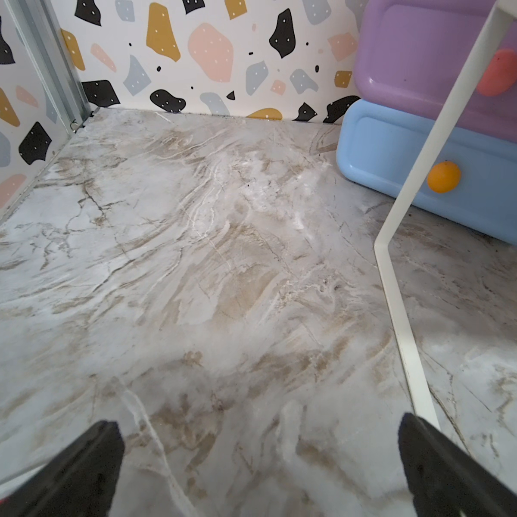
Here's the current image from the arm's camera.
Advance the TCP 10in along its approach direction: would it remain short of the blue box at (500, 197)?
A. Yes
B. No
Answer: B
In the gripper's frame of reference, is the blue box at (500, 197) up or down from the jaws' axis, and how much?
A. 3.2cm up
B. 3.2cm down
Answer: A
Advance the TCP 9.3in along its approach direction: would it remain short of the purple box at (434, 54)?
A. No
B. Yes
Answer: A
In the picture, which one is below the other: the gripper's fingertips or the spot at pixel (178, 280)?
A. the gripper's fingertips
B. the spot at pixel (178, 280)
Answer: A
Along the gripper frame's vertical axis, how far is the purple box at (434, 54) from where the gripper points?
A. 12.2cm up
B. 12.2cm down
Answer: A
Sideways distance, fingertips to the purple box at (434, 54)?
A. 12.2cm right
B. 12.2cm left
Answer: A
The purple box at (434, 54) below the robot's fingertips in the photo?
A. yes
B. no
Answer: B
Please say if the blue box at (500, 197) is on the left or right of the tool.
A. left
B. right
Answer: B
